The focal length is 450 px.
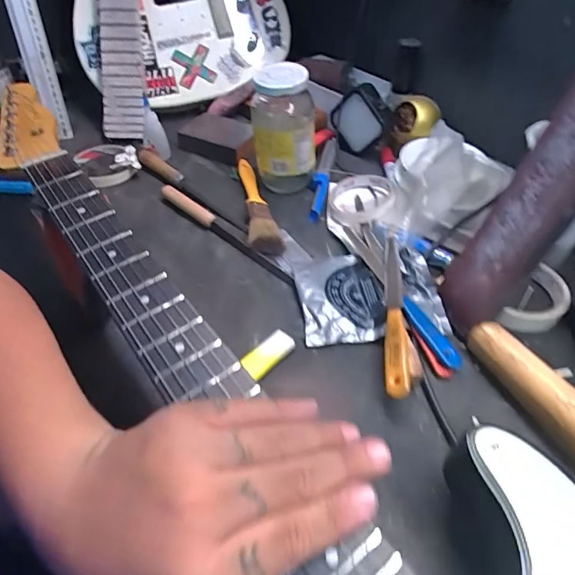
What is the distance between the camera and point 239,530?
19.8cm

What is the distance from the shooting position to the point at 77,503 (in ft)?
0.745

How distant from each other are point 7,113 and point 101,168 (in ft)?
0.428

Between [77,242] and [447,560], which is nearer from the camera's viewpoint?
[447,560]

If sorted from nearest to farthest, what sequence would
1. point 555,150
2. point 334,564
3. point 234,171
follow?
1. point 334,564
2. point 555,150
3. point 234,171

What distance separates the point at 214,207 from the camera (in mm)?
543

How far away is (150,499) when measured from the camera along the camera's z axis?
20.4cm

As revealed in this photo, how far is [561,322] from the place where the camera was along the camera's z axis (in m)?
0.404

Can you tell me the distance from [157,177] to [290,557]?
0.500 meters

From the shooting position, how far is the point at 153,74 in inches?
26.96

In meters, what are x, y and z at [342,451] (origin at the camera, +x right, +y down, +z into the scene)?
(0.029, 0.087, 0.237)

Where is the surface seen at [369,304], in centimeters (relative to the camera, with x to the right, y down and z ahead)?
(7.8, 1.6, 42.7)

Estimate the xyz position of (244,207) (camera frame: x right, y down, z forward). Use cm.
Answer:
(-5.1, -9.5, 53.0)

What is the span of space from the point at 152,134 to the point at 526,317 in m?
0.515

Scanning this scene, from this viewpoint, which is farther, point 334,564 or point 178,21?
point 178,21

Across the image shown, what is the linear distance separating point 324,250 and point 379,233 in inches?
2.49

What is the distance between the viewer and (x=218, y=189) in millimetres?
575

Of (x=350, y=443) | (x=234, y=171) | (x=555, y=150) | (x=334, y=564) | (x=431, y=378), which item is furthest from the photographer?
(x=234, y=171)

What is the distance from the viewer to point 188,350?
284mm

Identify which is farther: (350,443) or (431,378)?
(431,378)

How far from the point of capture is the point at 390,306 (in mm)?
412

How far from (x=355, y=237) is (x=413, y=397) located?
18.9 cm

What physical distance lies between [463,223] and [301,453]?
1.073 feet
